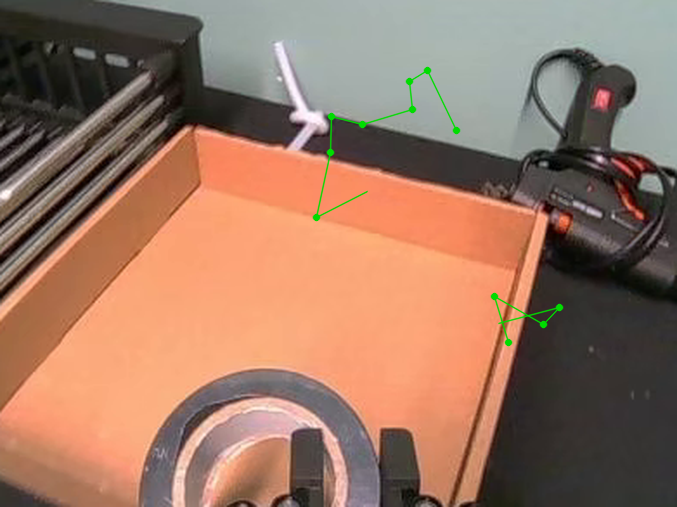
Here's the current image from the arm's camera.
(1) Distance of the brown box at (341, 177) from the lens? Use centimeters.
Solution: 36.3 cm
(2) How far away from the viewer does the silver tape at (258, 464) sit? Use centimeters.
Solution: 26.6 cm
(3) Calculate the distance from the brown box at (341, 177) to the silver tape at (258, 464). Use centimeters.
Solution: 16.0 cm
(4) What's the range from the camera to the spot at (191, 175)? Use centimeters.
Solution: 39.2 cm
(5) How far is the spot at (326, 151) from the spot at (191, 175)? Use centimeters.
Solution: 9.3 cm
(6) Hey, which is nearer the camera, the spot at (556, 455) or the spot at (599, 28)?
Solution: the spot at (556, 455)
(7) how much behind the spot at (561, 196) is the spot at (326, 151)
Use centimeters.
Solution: 9.4 cm
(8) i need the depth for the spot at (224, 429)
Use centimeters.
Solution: 19.0 cm
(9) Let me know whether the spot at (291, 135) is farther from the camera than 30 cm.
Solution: yes
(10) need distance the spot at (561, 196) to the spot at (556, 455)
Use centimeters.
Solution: 13.2 cm
